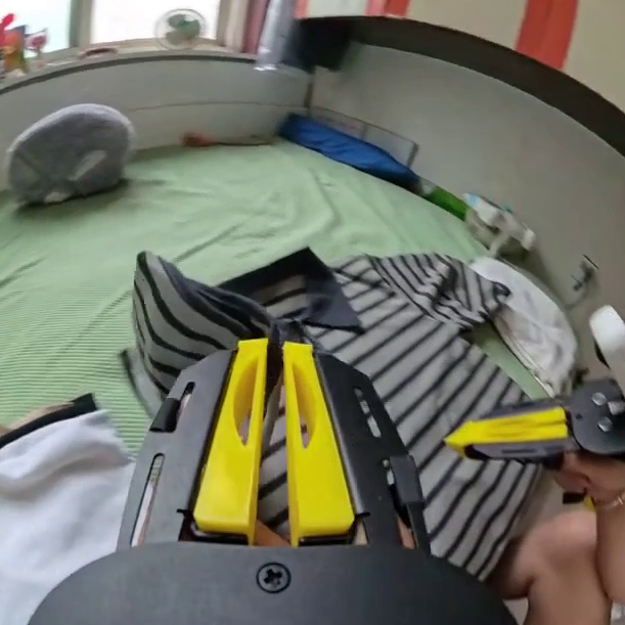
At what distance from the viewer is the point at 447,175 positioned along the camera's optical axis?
1.297 meters

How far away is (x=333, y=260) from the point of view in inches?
25.98

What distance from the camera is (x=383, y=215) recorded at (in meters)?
0.953

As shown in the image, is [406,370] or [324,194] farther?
[324,194]

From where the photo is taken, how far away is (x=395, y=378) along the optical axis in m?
0.457

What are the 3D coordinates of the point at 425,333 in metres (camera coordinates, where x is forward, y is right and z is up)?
(0.534, 0.217, -0.036)

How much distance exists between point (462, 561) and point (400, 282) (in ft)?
1.794

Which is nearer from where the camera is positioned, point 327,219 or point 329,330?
point 329,330

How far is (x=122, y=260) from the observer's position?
533 mm

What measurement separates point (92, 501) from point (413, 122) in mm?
1797

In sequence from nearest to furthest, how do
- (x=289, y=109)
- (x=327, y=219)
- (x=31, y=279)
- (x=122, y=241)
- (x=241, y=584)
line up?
1. (x=241, y=584)
2. (x=31, y=279)
3. (x=122, y=241)
4. (x=327, y=219)
5. (x=289, y=109)

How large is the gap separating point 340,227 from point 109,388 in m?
0.686

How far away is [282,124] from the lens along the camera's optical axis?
1.599m

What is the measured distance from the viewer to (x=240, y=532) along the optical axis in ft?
0.173

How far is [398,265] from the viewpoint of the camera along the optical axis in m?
0.696

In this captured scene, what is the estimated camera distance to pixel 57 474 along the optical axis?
0.510 feet

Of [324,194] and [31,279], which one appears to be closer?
[31,279]

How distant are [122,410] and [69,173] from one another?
86.6cm

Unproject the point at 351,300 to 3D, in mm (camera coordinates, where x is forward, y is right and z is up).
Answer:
(572, 77, 25)

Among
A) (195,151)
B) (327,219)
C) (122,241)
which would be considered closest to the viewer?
(122,241)

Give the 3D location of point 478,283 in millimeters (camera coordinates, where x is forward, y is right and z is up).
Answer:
(679, 424, 84)

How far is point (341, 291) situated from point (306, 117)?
165.2cm

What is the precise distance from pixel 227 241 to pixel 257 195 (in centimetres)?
31.3
